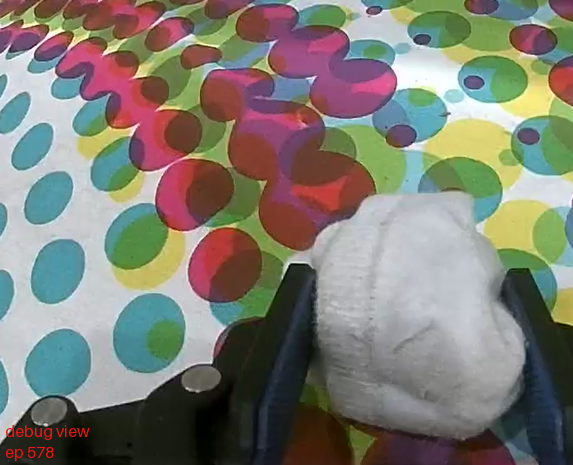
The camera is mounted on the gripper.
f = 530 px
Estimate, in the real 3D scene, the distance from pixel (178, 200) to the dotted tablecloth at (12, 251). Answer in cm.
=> 7.3 cm.
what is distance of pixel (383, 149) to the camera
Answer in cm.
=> 16.3 cm.
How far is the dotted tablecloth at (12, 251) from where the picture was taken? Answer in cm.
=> 18.2 cm.
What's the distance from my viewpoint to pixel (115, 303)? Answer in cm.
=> 15.9 cm.
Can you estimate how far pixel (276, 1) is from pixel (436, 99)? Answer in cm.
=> 9.8 cm.
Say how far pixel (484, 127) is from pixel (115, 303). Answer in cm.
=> 13.0 cm.
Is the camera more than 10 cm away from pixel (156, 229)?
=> Yes.
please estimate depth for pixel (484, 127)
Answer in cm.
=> 15.7 cm.
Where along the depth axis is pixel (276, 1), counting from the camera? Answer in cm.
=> 22.2 cm.
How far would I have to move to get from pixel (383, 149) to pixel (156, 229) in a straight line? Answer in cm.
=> 7.8 cm.
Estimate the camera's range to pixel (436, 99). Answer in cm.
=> 16.8 cm.
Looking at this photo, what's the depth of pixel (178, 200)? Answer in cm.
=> 17.4 cm.
